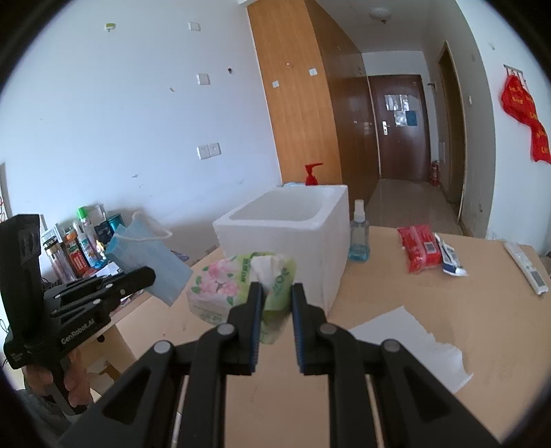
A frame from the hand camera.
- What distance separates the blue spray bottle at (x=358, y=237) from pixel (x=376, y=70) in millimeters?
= 3989
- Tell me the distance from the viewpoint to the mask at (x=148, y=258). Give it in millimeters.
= 171
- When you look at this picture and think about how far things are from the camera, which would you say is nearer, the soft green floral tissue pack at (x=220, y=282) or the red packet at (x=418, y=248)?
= soft green floral tissue pack
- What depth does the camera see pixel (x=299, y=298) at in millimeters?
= 101
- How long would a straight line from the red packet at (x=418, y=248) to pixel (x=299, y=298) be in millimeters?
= 361
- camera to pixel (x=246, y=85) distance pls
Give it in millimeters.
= 1388
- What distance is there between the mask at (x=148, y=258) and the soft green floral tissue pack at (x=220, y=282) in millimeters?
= 92
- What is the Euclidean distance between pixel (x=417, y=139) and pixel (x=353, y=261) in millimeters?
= 3772
